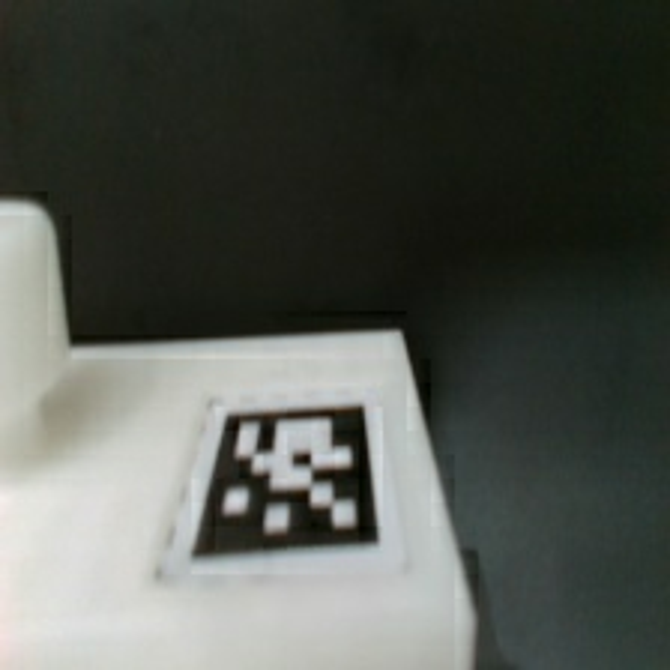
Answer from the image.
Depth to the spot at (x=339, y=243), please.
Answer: 0.09 m.
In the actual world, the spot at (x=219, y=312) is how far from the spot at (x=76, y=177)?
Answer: 0.03 m.
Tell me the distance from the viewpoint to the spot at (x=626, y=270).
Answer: 0.09 m.
